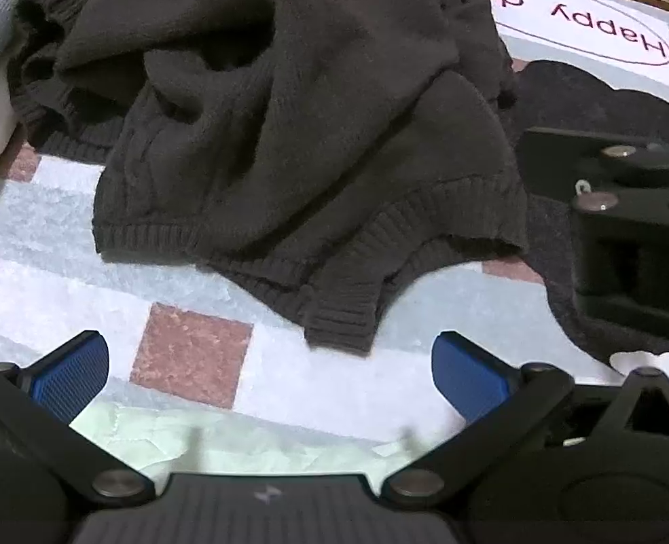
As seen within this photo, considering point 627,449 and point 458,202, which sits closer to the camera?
point 627,449

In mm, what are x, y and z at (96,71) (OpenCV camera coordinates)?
(-162, -138, 304)

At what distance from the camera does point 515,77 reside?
0.384 metres

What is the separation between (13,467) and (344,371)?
254mm

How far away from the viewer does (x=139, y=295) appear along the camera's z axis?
310 millimetres

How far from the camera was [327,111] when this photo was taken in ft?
0.932

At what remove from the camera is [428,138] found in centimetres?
31.6

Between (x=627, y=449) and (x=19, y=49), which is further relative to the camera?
(x=19, y=49)

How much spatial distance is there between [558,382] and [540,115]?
34.5 centimetres

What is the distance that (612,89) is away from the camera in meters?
0.398

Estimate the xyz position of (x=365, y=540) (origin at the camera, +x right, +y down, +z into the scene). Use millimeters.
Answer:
(5, 32, 55)

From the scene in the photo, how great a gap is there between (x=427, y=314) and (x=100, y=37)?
0.278 meters

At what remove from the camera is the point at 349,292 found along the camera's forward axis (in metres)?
0.315

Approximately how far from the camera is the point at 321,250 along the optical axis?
0.316 metres

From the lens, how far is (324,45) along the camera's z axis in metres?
0.270

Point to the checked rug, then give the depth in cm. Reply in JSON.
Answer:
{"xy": [2, 240], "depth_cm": 31.0}

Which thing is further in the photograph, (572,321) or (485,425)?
(572,321)

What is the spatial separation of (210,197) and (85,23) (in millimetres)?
150
